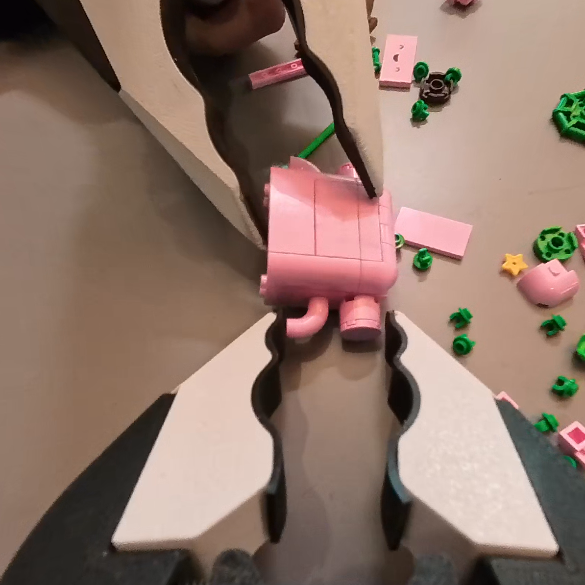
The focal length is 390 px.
How far is the spot at pixel (422,345) from me, looking through this camera? 10.7 centimeters
If I'm looking through this camera, how far away is the spot at pixel (391,66)? 21.4 centimeters
For this image, determine the depth of the spot at pixel (33,218). 21.0 centimeters
quick q: the spot at pixel (424,320) under 30 centimeters from the cam? Yep
Would the spot at pixel (12,482) be farther from the viewpoint than the spot at pixel (160,146)? Nope
If I drew a straight line from the spot at pixel (424,320) to the spot at pixel (391,66), how long would it be? 13.6 centimeters
So how far is the spot at pixel (12,482) from the spot at pixel (33,218)? 12.0 centimeters
Compute the depth of the spot at pixel (310,355) in camera coordinates. 15.7 centimeters
